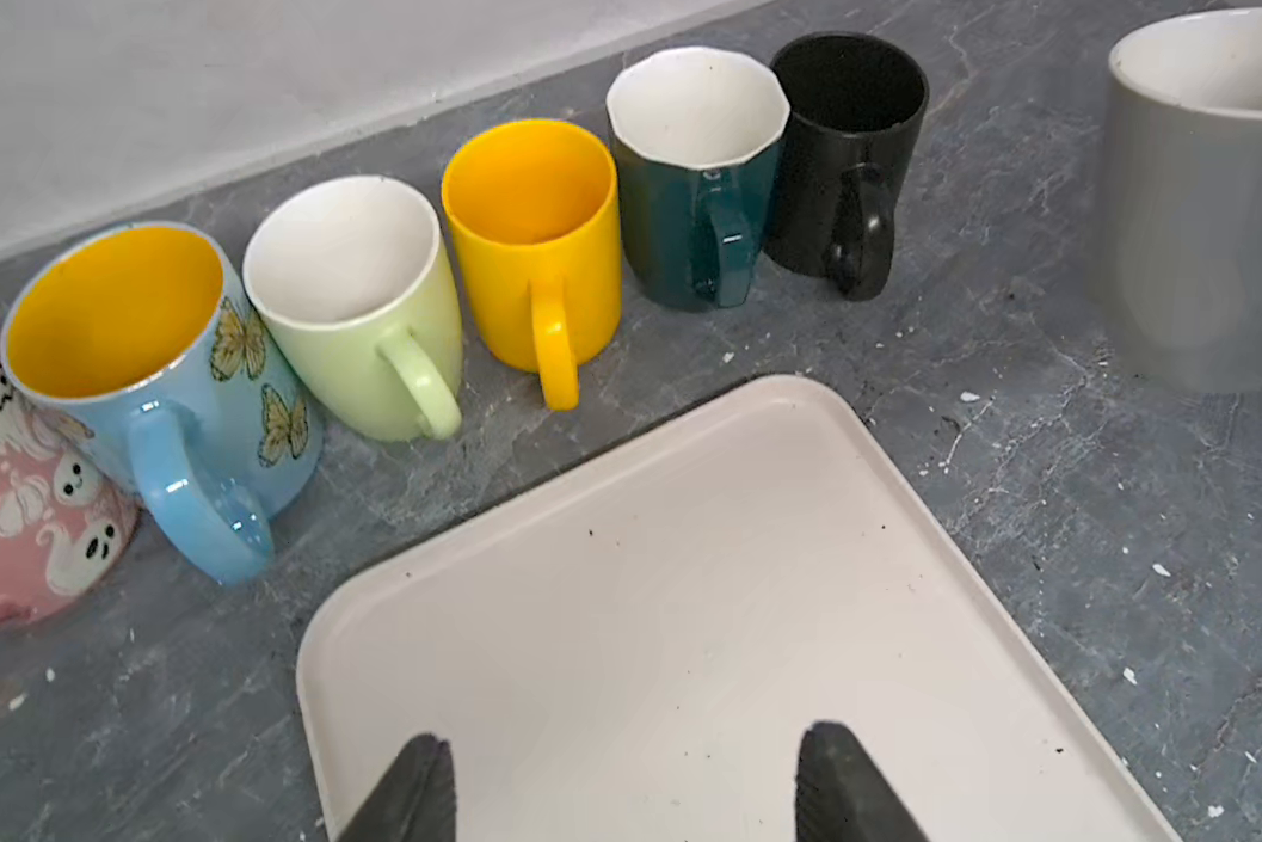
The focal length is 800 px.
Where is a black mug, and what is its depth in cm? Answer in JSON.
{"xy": [854, 83], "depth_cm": 44.3}
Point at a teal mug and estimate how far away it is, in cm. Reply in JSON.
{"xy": [694, 103], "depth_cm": 41.3}
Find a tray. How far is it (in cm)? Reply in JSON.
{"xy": [718, 590], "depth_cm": 35.0}
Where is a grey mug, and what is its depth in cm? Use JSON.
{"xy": [1260, 241], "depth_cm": 23.3}
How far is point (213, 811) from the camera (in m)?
0.311
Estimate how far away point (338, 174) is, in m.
0.522
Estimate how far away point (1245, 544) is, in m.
0.358
